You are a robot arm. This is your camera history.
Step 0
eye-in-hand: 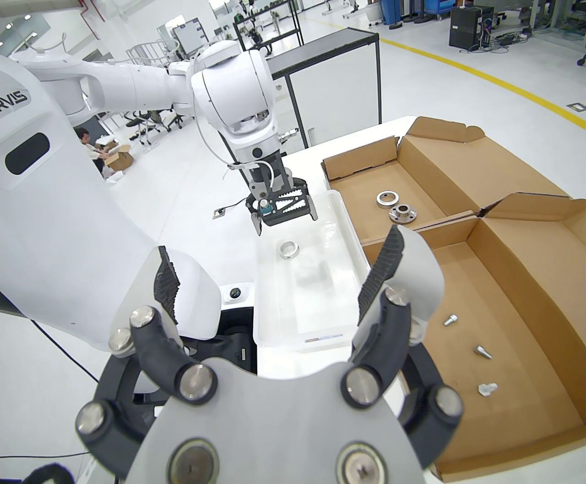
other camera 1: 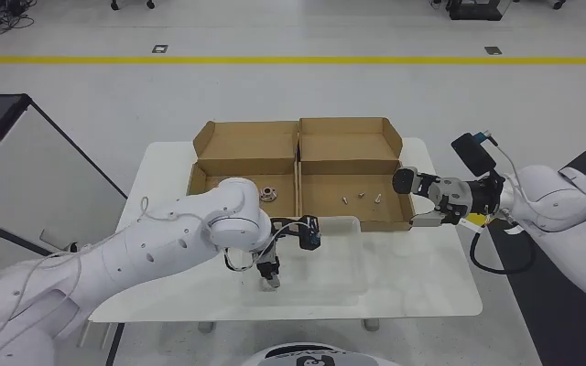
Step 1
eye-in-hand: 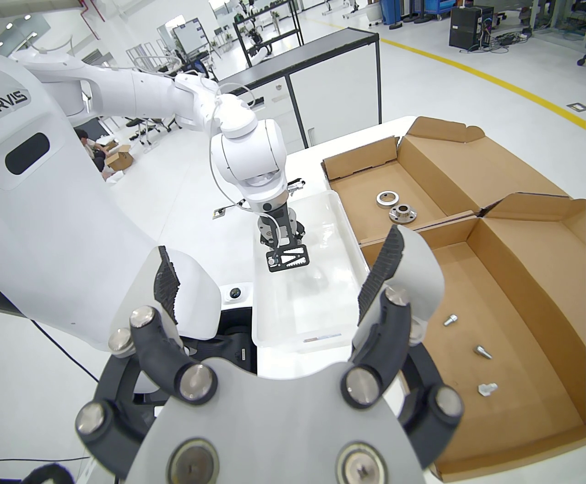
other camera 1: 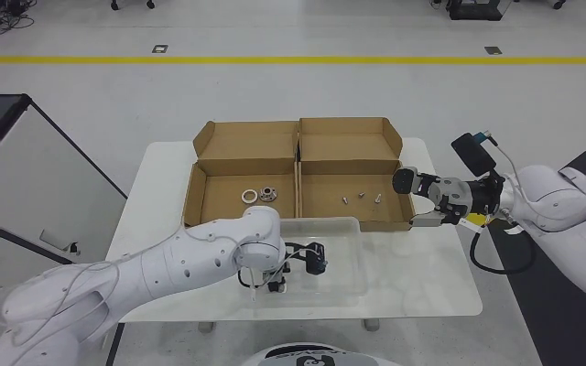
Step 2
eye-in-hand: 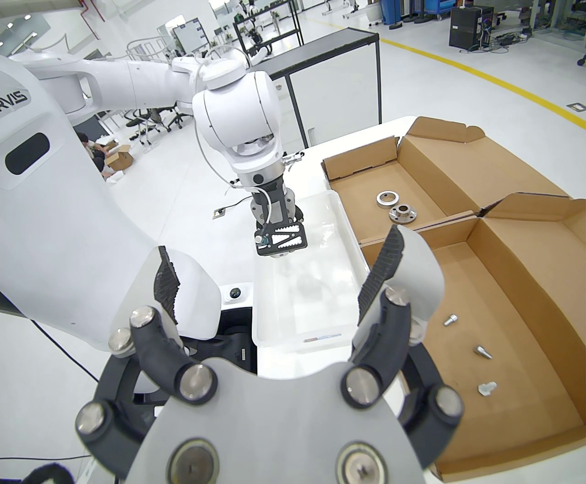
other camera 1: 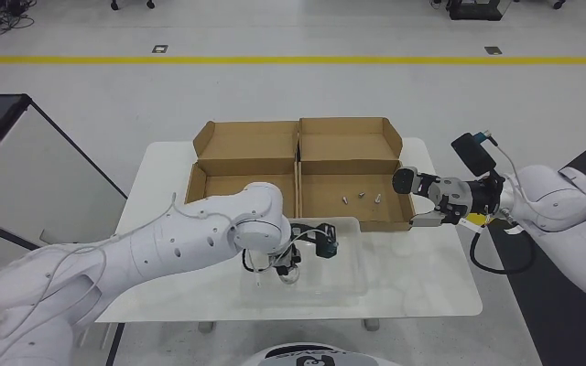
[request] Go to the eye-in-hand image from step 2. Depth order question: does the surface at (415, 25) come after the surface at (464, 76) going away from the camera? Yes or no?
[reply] yes
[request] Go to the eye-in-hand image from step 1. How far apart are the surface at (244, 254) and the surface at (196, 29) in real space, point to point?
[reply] 16 feet
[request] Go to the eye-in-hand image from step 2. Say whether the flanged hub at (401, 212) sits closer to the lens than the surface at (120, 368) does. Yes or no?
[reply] no
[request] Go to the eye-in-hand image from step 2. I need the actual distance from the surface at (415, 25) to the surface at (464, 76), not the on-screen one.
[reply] 9 feet
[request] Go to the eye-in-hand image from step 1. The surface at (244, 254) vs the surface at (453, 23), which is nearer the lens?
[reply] the surface at (244, 254)
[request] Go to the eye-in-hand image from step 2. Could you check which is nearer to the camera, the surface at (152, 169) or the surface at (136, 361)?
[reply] the surface at (136, 361)
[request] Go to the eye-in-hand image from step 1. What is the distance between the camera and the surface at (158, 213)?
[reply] 8 feet
